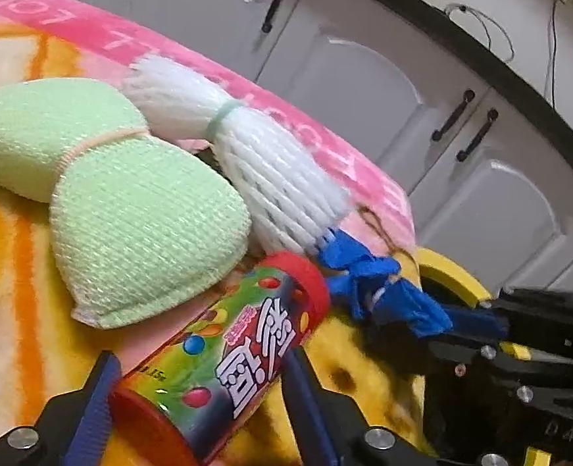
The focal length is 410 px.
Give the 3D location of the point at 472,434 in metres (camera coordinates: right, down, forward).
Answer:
(0.079, 0.076, 0.136)

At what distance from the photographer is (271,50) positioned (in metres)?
0.77

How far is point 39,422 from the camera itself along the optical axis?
0.07m

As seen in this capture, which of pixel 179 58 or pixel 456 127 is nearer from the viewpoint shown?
pixel 179 58

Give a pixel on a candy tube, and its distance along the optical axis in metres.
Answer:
(220,364), 0.103 metres

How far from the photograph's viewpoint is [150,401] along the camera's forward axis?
86mm

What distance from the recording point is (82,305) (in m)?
0.10

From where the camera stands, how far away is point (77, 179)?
116 millimetres

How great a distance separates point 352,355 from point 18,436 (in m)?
0.14

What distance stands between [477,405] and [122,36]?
0.36 meters

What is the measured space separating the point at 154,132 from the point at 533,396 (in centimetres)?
20.2

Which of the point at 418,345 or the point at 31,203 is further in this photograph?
the point at 418,345

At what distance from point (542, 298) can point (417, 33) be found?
2.082 feet

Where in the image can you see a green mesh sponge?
(99,190)

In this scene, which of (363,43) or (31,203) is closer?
(31,203)

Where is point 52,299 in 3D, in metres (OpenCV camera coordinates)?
(-0.076, 0.021, 0.116)

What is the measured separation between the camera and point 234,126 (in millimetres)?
173

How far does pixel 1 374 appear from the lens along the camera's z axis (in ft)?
0.29

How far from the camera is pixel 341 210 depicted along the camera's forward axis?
0.578 ft
